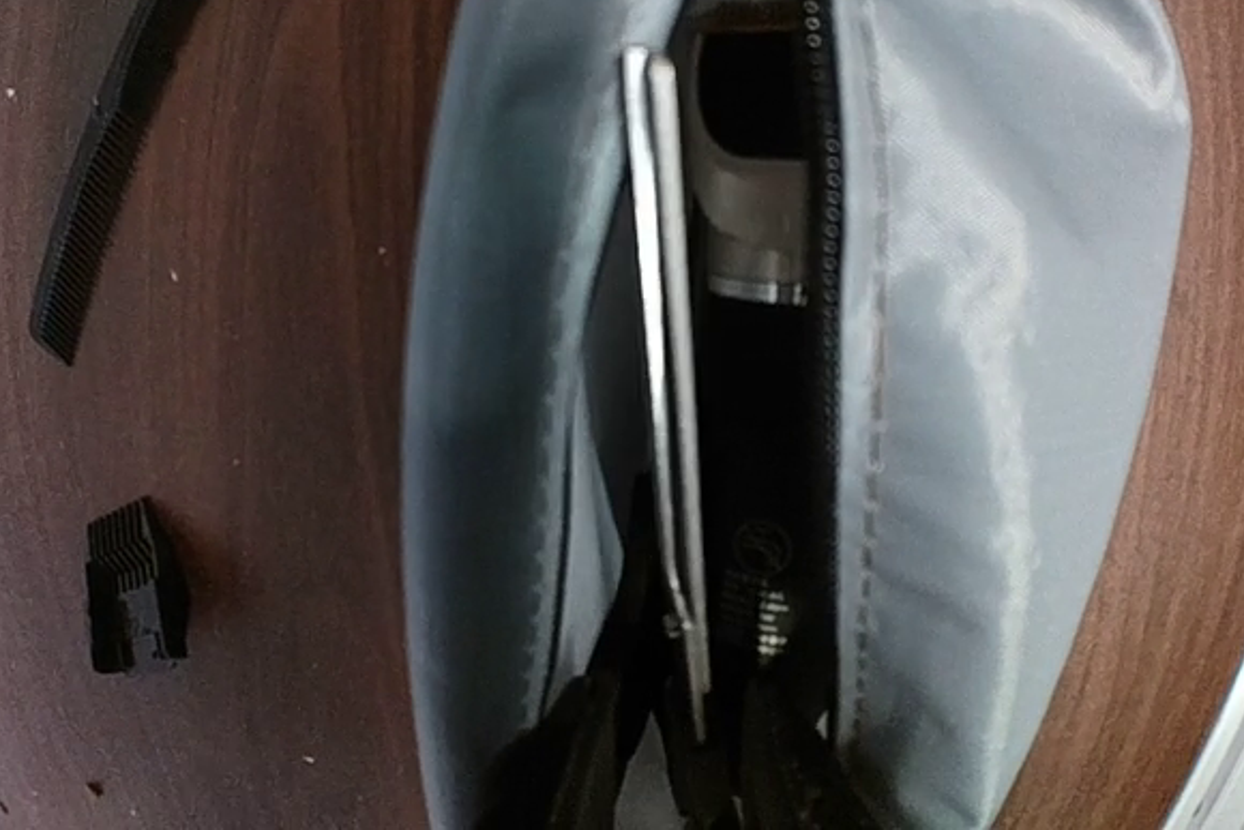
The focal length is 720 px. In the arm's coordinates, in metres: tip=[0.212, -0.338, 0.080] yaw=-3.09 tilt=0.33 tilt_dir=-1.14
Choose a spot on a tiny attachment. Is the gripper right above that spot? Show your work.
Tiny attachment: at (134, 590)
Where the gripper would land: (716, 528)
Gap right in the image: about -0.186 m
Gap up in the image: about -0.041 m
Image right, in the arm's axes = (cos(yaw), sin(yaw)) = (cos(-3.09), sin(-3.09)) = (-0.999, -0.052)
Image up, in the arm's axes = (-sin(yaw), cos(yaw)) = (0.052, -0.999)
Move = gap right * image right + gap up * image up = -0.186 * (-0.999, -0.052) + (-0.041) * (0.052, -0.999) = (0.184, 0.051) m
Target = tip + move = (0.212, -0.338) + (0.184, 0.051) = (0.396, -0.287) m
Distance to move = sqrt(0.184^2 + 0.051^2) = 0.191 m
Lined up (within 0.02 m)? 0.191 >= 0.02, so no
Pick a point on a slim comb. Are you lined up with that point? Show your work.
Slim comb: at (140, 101)
Where the gripper would land: (716, 528)
Gap right in the image: about -0.164 m
Gap up in the image: about 0.110 m
Image right, in the arm's axes = (cos(yaw), sin(yaw)) = (cos(-3.09), sin(-3.09)) = (-0.999, -0.052)
Image up, in the arm's axes = (-sin(yaw), cos(yaw)) = (0.052, -0.999)
Move = gap right * image right + gap up * image up = -0.164 * (-0.999, -0.052) + 0.110 * (0.052, -0.999) = (0.170, -0.101) m
Target = tip + move = (0.212, -0.338) + (0.170, -0.101) = (0.382, -0.439) m
Distance to move = sqrt(0.170^2 + (-0.101)^2) = 0.198 m
Lined up (within 0.02 m)? 0.198 >= 0.02, so no
